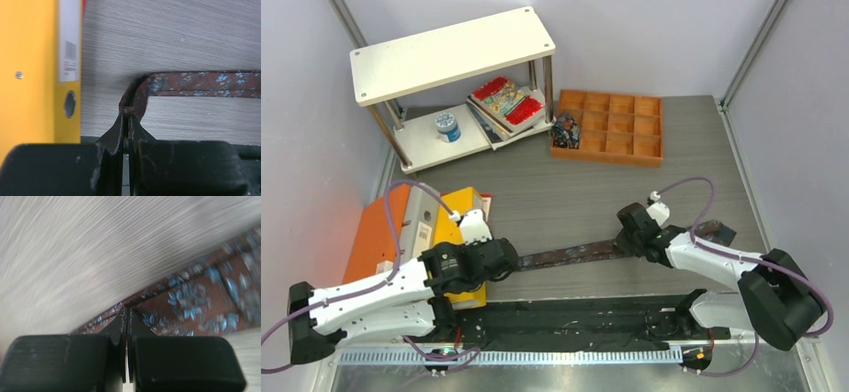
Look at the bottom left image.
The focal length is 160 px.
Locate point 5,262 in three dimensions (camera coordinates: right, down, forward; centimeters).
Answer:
(-16.5, -4.2, 20.7)

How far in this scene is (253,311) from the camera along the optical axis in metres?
0.11

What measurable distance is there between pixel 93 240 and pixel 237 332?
13.7 cm

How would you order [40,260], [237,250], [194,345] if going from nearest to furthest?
[194,345]
[237,250]
[40,260]

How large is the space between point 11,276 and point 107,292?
0.15 metres

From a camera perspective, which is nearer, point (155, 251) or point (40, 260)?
point (155, 251)

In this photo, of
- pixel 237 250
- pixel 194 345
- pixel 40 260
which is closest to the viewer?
pixel 194 345

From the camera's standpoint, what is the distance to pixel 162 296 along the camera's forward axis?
0.13 metres

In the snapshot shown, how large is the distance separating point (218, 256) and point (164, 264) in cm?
3.8

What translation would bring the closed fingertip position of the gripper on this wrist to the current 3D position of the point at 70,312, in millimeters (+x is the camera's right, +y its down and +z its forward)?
(-69, 5, 41)

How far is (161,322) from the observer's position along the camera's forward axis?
136 millimetres

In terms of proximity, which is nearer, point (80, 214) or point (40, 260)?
point (80, 214)

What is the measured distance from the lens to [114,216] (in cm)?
12.7

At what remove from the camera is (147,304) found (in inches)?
5.35

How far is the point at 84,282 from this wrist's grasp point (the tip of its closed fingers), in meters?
0.06

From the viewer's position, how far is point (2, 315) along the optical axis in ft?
0.86

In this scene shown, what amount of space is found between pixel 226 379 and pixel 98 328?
0.521ft

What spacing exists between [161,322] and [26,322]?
0.21m

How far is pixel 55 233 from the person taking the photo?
0.16 meters

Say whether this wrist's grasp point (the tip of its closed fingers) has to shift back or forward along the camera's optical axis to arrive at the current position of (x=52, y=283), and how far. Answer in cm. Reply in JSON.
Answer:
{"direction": "forward", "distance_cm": 3.5}

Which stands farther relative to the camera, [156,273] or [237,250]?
[156,273]

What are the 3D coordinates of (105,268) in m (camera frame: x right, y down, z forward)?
(-0.024, -0.023, 0.148)

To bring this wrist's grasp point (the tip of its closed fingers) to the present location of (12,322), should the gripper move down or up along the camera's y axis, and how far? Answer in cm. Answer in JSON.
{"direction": "down", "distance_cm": 2.9}

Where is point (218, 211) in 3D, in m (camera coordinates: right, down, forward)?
(0.055, -0.052, 0.099)

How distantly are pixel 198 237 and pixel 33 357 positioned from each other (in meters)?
0.11

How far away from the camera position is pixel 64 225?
0.488ft

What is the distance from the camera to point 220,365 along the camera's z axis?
0.03 metres
